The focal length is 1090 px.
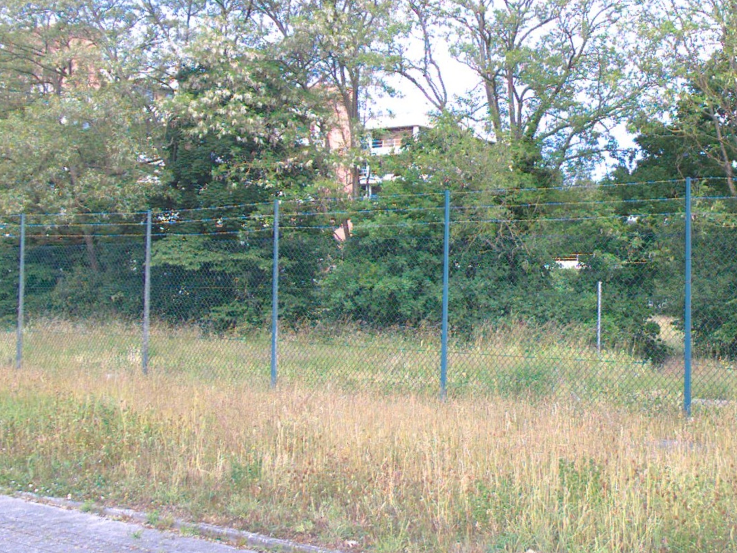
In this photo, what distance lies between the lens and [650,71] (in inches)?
955

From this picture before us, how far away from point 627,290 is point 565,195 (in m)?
3.03

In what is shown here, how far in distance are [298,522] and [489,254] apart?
22.7m

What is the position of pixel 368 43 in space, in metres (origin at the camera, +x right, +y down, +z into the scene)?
(0.02, -6.73, 33.29)

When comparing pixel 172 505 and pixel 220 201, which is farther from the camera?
pixel 220 201

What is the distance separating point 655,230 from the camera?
944 inches

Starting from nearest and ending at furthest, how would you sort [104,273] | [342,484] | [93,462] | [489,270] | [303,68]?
[342,484] → [93,462] → [489,270] → [303,68] → [104,273]

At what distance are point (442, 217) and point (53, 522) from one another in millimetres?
20848

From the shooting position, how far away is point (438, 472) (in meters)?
7.24

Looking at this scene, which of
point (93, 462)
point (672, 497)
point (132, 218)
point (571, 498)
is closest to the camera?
point (672, 497)

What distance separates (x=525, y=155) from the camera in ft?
94.0

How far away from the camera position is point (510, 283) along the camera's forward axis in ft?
96.5

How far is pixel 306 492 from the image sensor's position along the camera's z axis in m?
7.07

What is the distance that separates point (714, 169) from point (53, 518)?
78.2ft

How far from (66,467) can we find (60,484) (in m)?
0.61

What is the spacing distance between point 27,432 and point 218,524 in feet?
12.1

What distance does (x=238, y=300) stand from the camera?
36.4 meters

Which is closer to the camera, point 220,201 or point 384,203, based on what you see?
point 384,203

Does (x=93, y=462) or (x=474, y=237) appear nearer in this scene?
(x=93, y=462)

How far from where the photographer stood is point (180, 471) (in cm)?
799

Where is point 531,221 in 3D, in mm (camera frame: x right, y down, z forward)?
(4338, -1392, 28833)

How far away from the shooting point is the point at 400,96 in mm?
29711

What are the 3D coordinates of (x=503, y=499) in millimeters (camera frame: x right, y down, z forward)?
(758, 1199, 6142)
